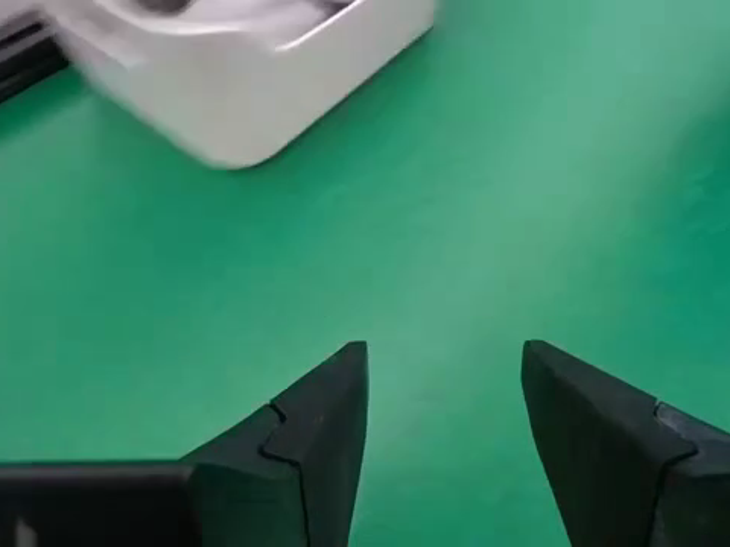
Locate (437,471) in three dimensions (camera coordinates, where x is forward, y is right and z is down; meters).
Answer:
(0.180, 0.027, 0.074)

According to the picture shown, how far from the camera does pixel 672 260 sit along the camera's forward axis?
0.747ft

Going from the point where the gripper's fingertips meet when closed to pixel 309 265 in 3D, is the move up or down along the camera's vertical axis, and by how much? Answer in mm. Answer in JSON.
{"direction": "up", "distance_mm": 24}

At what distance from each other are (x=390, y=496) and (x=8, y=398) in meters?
0.14

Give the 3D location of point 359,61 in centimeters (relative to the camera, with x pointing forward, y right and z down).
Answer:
(25.4, -0.2, -10.9)

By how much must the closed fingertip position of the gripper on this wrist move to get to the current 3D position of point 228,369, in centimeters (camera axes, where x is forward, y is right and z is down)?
(8.9, -7.1, 1.8)

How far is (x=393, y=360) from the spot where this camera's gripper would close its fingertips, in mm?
94

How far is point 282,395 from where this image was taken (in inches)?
3.12

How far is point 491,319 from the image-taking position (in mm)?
210

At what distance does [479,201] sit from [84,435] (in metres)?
0.19

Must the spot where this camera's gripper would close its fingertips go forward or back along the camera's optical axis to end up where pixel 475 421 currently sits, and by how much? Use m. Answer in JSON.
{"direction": "forward", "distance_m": 0.081}

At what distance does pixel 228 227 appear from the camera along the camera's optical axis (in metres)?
0.23

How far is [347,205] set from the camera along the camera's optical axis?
237 millimetres

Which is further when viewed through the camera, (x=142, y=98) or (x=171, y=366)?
(x=142, y=98)

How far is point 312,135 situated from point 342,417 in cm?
20.4

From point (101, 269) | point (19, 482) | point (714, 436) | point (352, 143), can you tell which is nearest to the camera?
point (19, 482)

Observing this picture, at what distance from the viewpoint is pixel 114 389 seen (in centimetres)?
19.2

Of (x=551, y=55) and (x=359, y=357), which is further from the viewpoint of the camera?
(x=551, y=55)

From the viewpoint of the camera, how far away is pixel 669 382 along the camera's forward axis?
0.20 m

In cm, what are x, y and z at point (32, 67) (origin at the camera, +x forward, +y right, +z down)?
(26.3, -16.9, -10.5)

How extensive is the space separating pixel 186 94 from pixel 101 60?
0.06m

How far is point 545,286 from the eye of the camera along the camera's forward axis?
21.9 centimetres

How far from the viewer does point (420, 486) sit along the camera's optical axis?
177 millimetres

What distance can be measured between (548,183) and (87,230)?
0.720 feet

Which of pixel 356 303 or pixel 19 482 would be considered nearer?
pixel 19 482

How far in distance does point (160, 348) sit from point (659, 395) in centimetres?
20.4

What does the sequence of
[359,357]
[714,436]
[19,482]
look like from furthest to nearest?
[359,357] → [714,436] → [19,482]
